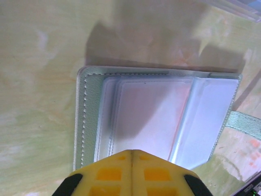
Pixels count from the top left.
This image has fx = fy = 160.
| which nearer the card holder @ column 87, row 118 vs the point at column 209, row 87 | the card holder @ column 87, row 118 |
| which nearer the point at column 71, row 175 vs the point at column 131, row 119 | the point at column 71, row 175 |
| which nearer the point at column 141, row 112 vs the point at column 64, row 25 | the point at column 64, row 25 |
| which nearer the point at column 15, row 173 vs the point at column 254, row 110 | the point at column 15, row 173 |
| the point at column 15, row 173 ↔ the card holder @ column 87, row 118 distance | 0.04 metres |
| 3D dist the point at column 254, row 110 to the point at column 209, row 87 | 0.15 metres |
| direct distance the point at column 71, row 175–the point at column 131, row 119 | 0.04 metres |
